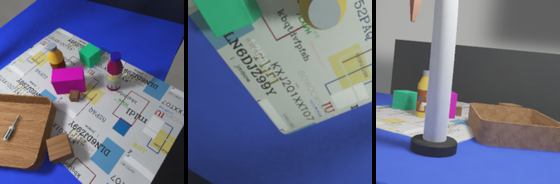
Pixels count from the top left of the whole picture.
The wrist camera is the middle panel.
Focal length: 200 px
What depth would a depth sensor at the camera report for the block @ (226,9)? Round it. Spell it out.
Eleven inches
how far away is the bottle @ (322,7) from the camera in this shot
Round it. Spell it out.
Seven inches
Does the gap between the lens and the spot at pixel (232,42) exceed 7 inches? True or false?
True
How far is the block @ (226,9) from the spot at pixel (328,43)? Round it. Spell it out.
Six inches
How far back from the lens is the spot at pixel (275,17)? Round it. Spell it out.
Thirteen inches
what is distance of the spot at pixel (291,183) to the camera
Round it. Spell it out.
Twenty-one inches
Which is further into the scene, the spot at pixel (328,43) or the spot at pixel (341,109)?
The spot at pixel (341,109)
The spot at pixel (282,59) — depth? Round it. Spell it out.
Fourteen inches
